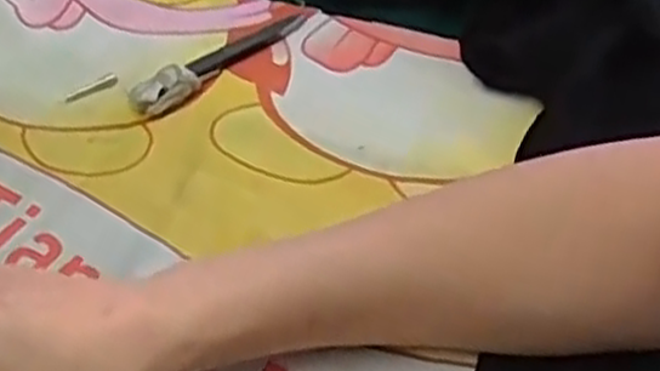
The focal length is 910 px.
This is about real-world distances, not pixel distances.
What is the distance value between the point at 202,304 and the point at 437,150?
0.15 m

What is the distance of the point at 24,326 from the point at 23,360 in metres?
0.01

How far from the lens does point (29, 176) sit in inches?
16.98

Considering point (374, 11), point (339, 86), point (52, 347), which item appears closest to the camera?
point (52, 347)

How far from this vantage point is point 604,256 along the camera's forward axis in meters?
0.30

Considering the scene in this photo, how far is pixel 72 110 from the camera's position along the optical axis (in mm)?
464

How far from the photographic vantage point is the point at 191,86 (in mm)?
455

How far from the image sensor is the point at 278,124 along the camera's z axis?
0.44 m

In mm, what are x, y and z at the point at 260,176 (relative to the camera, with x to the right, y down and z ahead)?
(-32, -4, 417)

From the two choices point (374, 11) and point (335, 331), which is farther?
point (374, 11)

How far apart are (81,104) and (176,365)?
205 millimetres

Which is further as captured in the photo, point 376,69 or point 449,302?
point 376,69

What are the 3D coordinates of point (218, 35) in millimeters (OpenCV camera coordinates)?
(-60, -82, 491)

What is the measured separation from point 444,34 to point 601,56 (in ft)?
0.29

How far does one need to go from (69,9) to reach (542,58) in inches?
10.42

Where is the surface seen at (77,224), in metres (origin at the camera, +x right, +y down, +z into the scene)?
(-0.114, 0.018, 0.407)

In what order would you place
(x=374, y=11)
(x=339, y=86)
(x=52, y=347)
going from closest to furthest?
(x=52, y=347) → (x=339, y=86) → (x=374, y=11)

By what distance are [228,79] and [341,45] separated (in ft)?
0.21

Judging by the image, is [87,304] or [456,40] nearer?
[87,304]

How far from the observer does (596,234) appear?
304mm

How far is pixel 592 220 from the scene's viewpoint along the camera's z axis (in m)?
0.31

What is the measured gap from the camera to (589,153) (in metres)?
0.33

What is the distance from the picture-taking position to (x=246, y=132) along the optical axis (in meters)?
0.43
